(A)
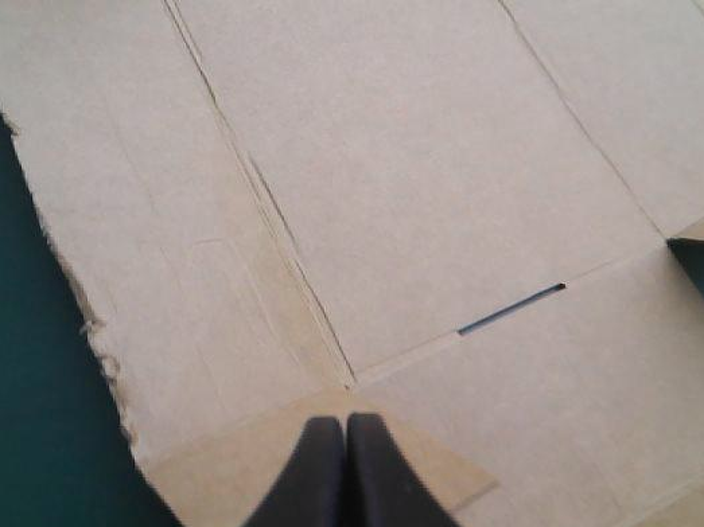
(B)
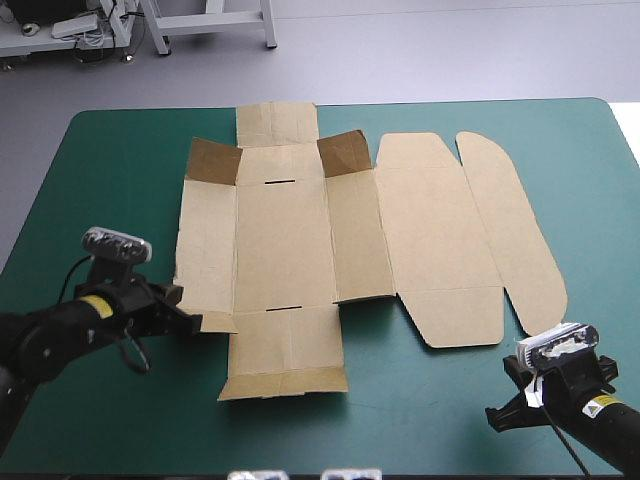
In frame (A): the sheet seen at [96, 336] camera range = 12 inches
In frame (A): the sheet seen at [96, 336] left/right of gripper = Left
